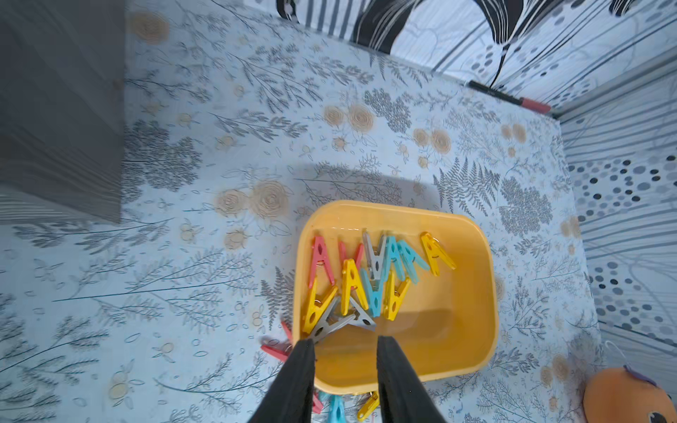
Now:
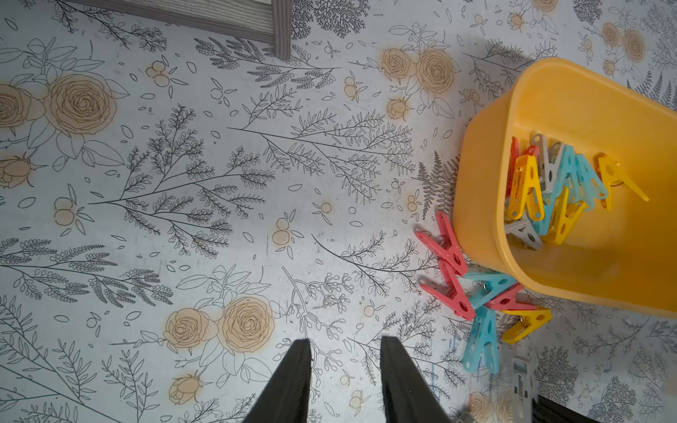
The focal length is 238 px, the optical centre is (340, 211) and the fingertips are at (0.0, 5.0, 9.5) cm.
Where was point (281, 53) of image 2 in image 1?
[111, 219]
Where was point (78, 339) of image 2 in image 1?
out of view
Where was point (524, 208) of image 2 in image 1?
[350, 304]
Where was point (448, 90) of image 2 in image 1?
[283, 212]
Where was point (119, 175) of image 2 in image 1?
out of view
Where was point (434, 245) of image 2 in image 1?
[276, 355]
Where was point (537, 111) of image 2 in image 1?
[354, 221]
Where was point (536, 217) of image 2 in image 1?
[365, 306]
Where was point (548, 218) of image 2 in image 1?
[380, 301]
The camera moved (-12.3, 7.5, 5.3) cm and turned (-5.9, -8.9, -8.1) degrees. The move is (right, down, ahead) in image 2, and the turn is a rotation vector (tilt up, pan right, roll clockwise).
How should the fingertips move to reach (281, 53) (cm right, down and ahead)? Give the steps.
In image 1: (111, 219)
Lens distortion: small, but non-square pixels can throw off triangulation
Estimated depth ≈ 18.5 cm
Right of the camera ≈ -4.6 cm
Down from the camera ≈ -11.5 cm
Offset = (right, down, depth) − fingertips = (-4.6, -11.5, 18.5) − (0.0, 5.0, 9.5) = (-4.6, -16.5, 9.0) cm
Is that point where the fingertips would close? no
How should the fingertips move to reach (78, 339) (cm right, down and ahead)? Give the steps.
In image 1: out of view, so can't triangulate
Estimated depth ≈ 15.5 cm
Right of the camera ≈ -17.2 cm
Down from the camera ≈ 7.8 cm
Offset = (right, down, depth) − fingertips = (-17.2, 7.8, 15.5) − (0.0, 5.0, 9.5) = (-17.2, 2.8, 6.0) cm
Is that point where the fingertips would close? no
